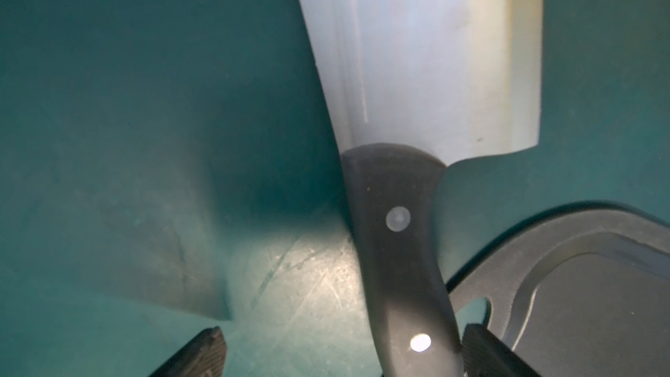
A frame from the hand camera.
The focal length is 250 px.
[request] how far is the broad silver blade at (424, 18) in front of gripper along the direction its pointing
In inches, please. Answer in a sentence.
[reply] Only counting the approach direction, the broad silver blade at (424, 18) is forward of the fingertip plane by 0.9 inches.
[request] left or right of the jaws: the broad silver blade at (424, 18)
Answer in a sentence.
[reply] Aligning the TCP with the broad silver blade at (424, 18) requires a shift to the right.
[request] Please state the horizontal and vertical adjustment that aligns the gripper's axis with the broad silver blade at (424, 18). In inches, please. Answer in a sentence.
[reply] The alignment correction needed for the broad silver blade at (424, 18) in the gripper's own frame is 0.9 inches to the right and 3.8 inches up.
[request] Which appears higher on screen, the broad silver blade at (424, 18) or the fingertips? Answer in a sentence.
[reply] The broad silver blade at (424, 18) is higher in the picture.
